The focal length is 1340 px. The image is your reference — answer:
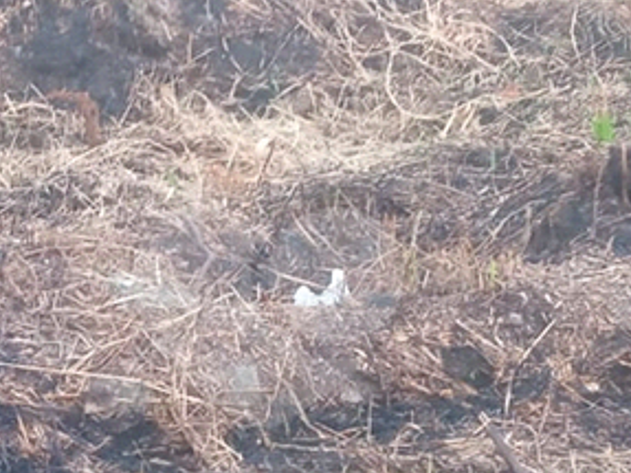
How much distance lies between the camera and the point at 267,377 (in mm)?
3596

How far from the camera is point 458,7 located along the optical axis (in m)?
7.82

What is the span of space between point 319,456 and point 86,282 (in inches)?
45.1

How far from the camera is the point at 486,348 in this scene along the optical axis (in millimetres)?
3777

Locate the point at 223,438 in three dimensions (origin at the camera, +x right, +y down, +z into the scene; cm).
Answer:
(-24, 52, 340)

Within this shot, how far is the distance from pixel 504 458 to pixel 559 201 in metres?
1.96

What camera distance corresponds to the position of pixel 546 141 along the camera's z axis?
19.1ft

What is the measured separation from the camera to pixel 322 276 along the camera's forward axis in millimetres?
4488

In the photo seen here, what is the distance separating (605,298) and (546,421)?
766mm

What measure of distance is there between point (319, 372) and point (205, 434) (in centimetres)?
41

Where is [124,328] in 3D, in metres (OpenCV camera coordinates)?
(-0.55, 0.26, 3.79)

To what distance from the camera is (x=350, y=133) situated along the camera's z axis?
6.45 metres

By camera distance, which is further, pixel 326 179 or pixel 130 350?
pixel 326 179

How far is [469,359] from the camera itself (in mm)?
3775

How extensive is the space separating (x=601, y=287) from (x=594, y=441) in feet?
3.05

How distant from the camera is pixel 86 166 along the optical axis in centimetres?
566

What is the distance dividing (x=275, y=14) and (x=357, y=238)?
9.73ft

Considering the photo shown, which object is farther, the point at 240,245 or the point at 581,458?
the point at 240,245

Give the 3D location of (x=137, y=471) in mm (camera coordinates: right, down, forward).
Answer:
(-439, 580, 3250)

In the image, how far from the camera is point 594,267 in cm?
442

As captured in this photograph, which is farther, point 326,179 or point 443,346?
point 326,179
